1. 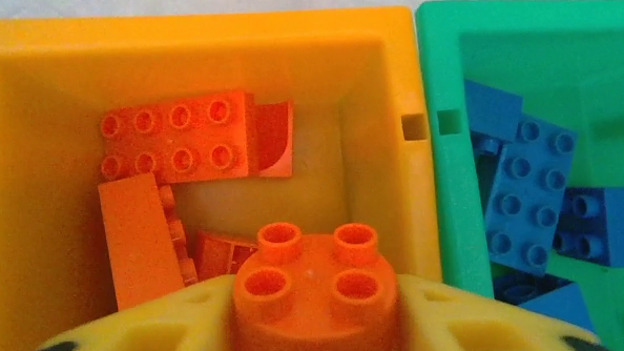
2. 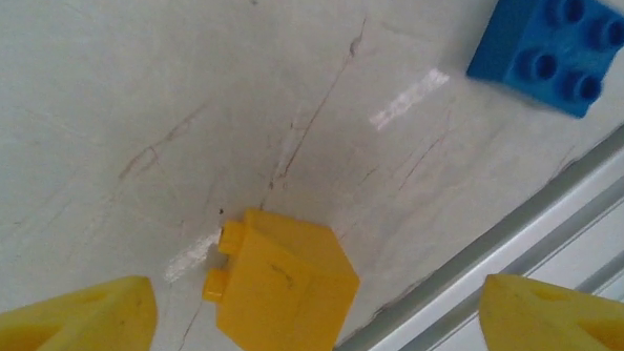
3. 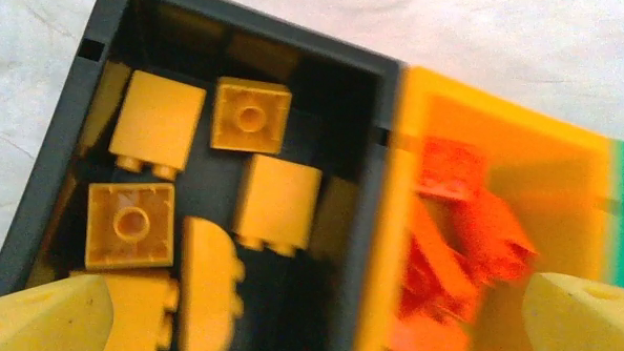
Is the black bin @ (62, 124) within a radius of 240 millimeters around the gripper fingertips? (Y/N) Y
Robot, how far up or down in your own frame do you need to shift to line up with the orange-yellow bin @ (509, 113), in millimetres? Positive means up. 1
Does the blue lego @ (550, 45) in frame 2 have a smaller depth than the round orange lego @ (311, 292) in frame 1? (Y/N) N
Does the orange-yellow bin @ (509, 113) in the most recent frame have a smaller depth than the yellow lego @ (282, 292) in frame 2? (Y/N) N
